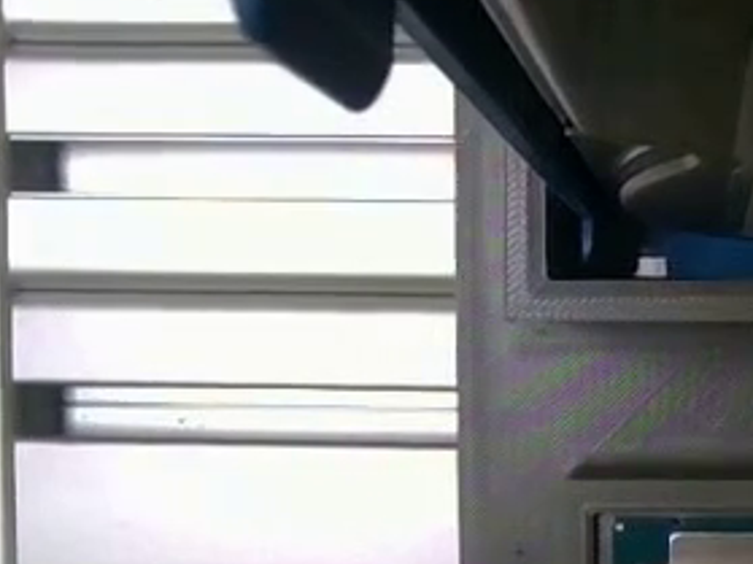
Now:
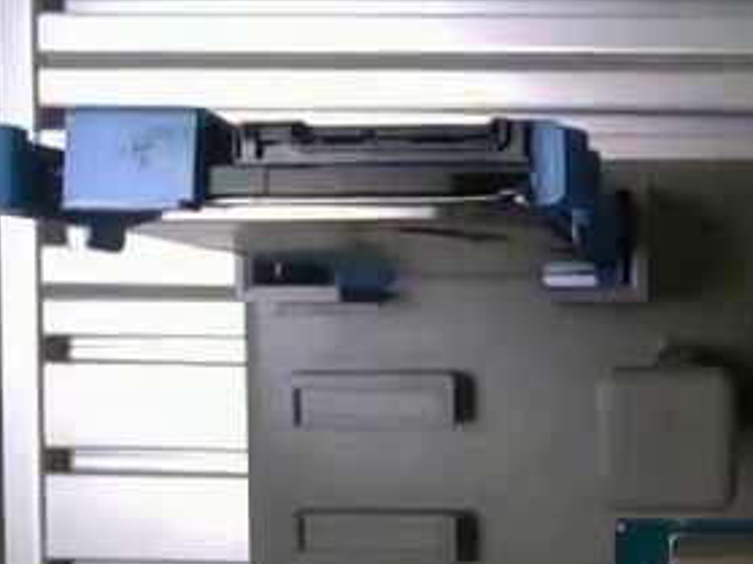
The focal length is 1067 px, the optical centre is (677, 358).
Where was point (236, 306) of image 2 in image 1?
[431, 321]
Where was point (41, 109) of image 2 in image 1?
out of view
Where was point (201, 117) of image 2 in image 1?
out of view
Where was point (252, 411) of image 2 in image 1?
[473, 551]
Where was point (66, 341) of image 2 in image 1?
[62, 395]
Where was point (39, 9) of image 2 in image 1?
out of view
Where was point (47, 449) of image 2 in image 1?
out of view
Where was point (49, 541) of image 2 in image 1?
out of view
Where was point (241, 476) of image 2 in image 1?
out of view
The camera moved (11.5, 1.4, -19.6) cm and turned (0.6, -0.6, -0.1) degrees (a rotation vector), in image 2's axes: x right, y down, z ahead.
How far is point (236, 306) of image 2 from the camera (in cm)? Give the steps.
Match in image 1: (431, 321)
Lens distortion: small
Without the rotation = (431, 321) rotated by (-0.6, 0.6, 0.1) degrees = (443, 332)
Shift in x = 443 − 236 = 207 px
Pixels from centre = 443 − 677 = -234 px
Depth = (focal length × move right − pixels from centre × move ahead) / shift = (1067 × 11.5 − (-234) × (-19.6)) / 207 = (12270.5 − 4586.4) / 207 = 7684.1 / 207 = 37.1 cm
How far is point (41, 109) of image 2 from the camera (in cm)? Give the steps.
Match in image 1: out of view, so can't triangulate
Estimated depth ≈ 36.9 cm
